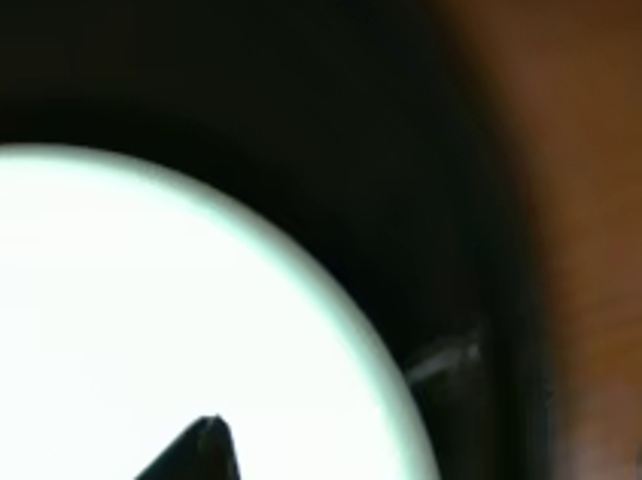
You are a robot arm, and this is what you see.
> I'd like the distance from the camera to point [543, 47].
22.9 cm.
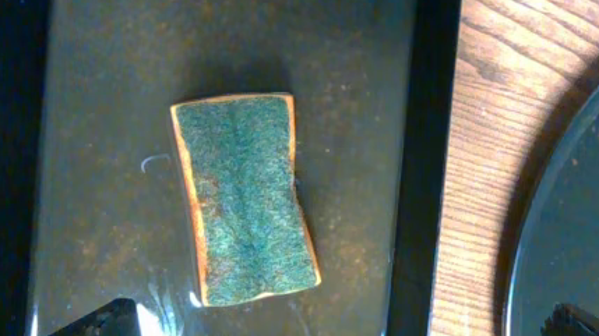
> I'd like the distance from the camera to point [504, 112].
24.5 cm.
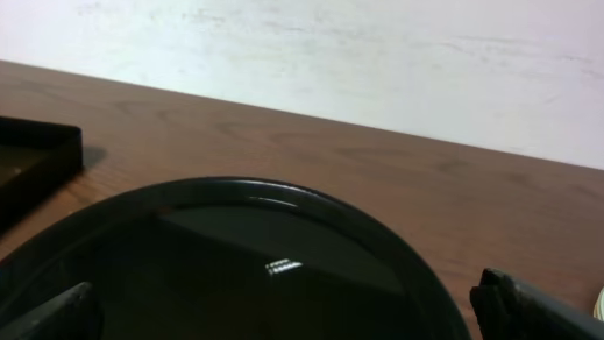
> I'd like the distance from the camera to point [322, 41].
58.2 cm.
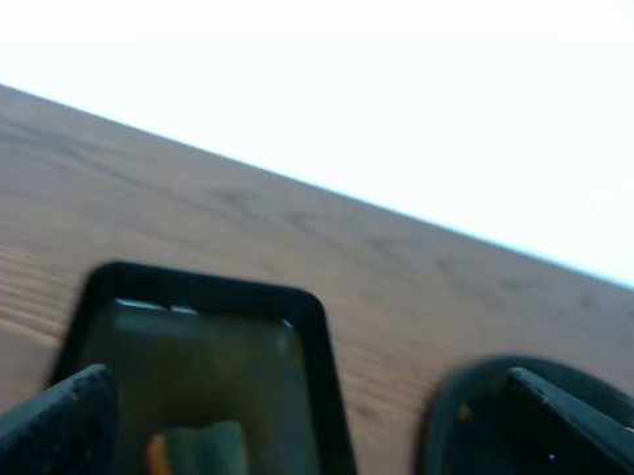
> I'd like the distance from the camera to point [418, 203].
63.9 cm.
